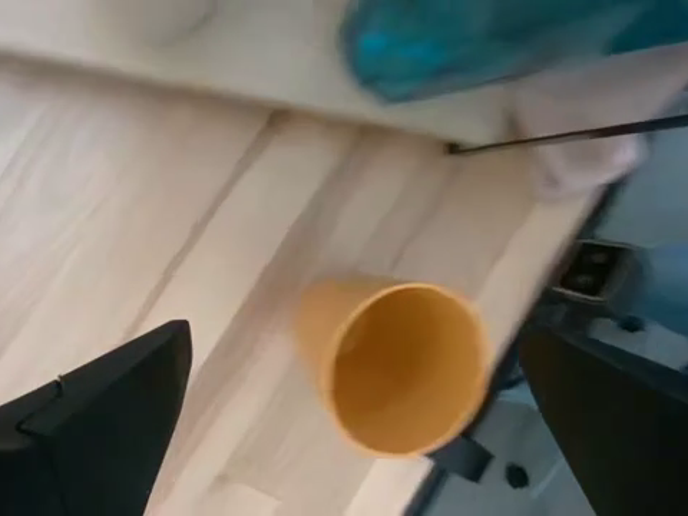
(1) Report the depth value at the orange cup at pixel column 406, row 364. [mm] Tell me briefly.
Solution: 258mm from the camera.
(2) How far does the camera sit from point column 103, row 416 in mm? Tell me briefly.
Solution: Around 68mm.
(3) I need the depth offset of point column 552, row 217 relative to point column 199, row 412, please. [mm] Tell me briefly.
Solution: Roughly 78mm farther from the camera.
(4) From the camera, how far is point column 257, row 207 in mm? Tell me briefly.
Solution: Depth: 270mm.
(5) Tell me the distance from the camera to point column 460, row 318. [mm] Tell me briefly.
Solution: 217mm or so.
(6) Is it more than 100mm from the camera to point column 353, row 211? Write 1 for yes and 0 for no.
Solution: 1
